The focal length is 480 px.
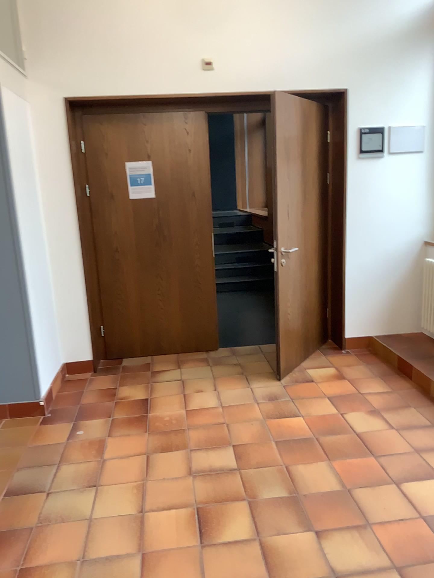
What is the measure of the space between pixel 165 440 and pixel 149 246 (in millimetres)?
1829

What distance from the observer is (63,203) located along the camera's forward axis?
3752 mm

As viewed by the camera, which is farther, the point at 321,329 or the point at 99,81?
the point at 321,329

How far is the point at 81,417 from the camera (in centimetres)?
321

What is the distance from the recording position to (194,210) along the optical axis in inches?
163

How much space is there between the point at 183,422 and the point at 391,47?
3.30 m

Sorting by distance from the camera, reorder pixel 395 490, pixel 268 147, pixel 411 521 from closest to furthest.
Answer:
1. pixel 411 521
2. pixel 395 490
3. pixel 268 147

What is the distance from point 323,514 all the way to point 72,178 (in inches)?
114

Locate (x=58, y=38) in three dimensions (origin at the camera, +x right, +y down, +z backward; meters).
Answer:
(-1.16, -1.81, -3.54)

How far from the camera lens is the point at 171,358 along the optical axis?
13.9ft

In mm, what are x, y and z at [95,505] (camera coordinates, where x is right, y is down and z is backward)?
(-586, 1081, -2318)

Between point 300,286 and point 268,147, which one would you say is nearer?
point 268,147

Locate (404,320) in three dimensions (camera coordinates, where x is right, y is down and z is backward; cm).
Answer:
(169, 34, -429)

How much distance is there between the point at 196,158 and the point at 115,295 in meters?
1.39

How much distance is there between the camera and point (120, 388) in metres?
3.68

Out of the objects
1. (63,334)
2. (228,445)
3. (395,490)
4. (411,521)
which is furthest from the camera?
(63,334)

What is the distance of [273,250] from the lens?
358cm

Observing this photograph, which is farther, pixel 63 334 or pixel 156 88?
pixel 63 334

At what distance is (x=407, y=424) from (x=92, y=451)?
6.23 feet

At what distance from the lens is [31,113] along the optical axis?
3605 millimetres

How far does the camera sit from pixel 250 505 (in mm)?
2266

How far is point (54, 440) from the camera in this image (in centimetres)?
293

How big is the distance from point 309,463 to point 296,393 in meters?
0.90
